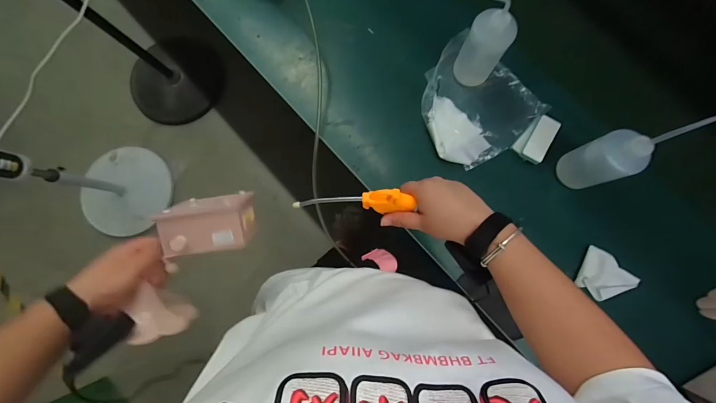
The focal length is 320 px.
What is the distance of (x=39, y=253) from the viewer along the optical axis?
4.329 ft

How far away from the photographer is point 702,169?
0.544 m

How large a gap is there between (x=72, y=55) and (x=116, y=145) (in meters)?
0.375

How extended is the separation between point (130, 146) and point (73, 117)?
0.226 metres

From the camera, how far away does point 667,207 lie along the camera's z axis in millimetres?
644

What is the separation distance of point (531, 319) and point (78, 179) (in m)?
1.684

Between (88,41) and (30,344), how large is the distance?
147.8 cm

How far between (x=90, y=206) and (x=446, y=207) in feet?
5.146

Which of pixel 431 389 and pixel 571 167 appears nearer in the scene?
pixel 431 389

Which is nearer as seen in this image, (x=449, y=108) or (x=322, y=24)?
(x=449, y=108)

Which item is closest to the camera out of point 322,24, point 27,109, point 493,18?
point 493,18

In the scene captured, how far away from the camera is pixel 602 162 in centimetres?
54.2

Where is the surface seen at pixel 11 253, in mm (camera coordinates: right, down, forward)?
(-1401, 210, 1299)

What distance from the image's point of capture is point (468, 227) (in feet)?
1.225

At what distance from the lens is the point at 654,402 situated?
0.891ft

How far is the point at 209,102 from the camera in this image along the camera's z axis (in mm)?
1445

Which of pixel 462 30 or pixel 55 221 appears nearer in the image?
pixel 462 30

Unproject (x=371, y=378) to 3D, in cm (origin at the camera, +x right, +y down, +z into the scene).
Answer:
(0.8, 11.1, 20.1)

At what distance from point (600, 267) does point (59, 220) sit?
184.7 cm

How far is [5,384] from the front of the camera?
301 mm

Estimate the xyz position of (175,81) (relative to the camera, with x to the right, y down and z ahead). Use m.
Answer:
(-0.779, -0.511, 1.370)

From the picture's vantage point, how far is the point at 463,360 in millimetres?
228

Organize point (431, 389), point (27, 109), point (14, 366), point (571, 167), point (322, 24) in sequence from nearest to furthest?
1. point (431, 389)
2. point (14, 366)
3. point (571, 167)
4. point (322, 24)
5. point (27, 109)
